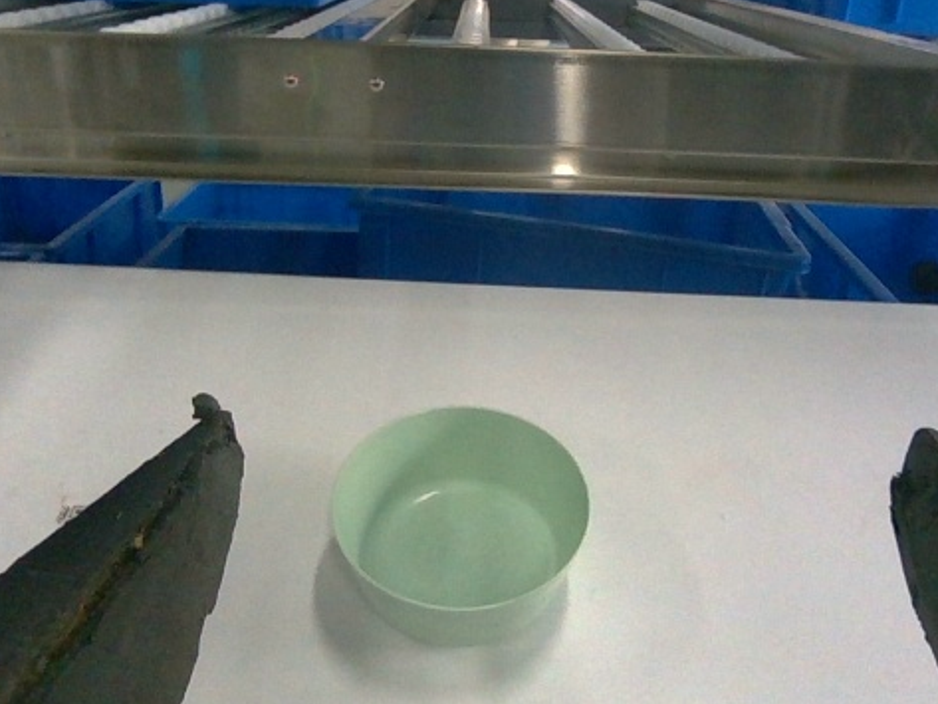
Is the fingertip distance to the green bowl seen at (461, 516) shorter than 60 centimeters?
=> Yes
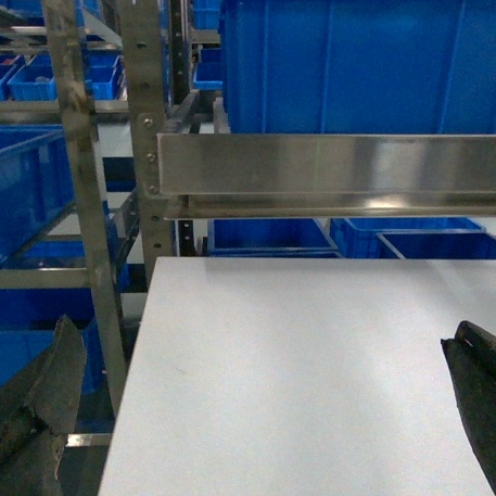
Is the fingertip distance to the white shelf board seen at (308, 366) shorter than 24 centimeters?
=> No
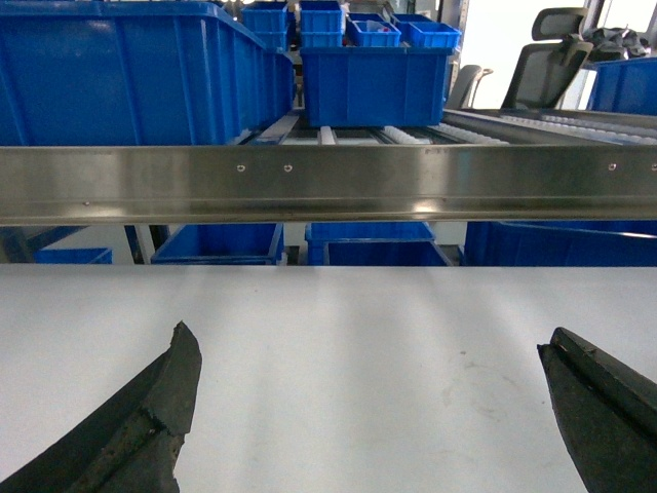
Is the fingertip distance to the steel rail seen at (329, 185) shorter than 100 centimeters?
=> Yes
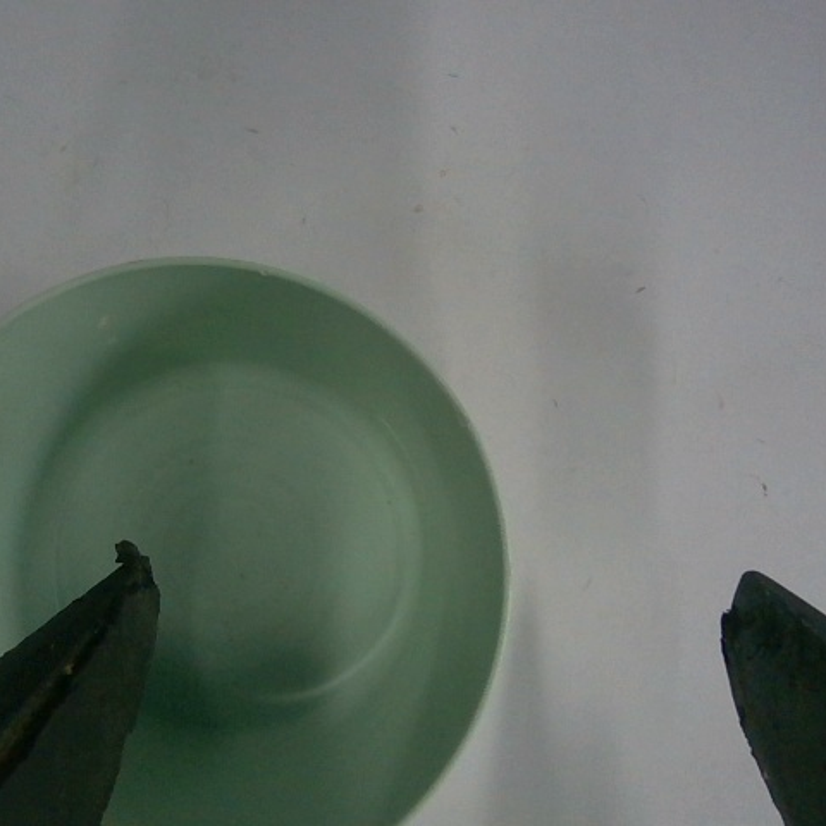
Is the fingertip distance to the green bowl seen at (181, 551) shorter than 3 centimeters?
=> No
